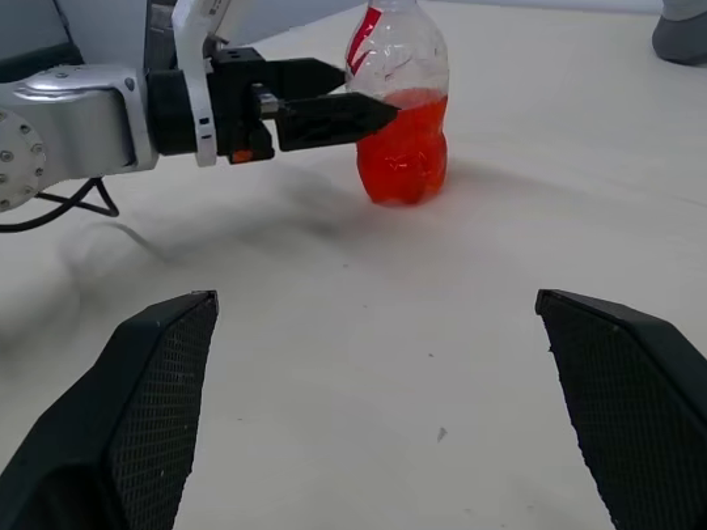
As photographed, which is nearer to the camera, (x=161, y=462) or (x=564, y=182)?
(x=161, y=462)

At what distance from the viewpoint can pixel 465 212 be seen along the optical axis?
353 millimetres

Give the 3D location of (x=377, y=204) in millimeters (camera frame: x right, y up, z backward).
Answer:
(18, 44, -377)

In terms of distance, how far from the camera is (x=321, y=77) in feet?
1.098

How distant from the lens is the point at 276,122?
290mm

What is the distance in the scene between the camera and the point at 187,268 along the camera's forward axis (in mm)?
344

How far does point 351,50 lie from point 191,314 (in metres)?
0.264

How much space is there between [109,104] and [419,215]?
0.207 meters

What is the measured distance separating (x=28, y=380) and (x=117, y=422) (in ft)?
0.912

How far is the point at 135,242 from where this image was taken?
380mm

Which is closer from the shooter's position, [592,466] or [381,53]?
[592,466]

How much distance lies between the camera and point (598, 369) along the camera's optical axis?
0.084 metres

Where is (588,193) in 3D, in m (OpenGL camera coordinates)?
(0.156, 0.048, -0.348)

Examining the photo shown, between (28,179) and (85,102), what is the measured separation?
0.169 ft

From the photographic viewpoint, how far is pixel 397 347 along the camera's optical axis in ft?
0.882

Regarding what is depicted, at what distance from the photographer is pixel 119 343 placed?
0.072m

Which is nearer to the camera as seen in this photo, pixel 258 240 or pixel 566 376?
pixel 566 376

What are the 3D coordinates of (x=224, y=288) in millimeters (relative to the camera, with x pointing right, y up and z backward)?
(-81, -15, -322)

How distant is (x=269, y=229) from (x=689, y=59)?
413 mm

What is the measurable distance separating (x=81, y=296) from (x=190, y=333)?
11.63 inches

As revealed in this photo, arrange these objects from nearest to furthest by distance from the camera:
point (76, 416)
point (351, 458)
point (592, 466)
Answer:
point (76, 416) < point (592, 466) < point (351, 458)

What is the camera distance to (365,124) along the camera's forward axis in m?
0.310

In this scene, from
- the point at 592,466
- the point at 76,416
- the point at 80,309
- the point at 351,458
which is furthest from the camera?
the point at 80,309
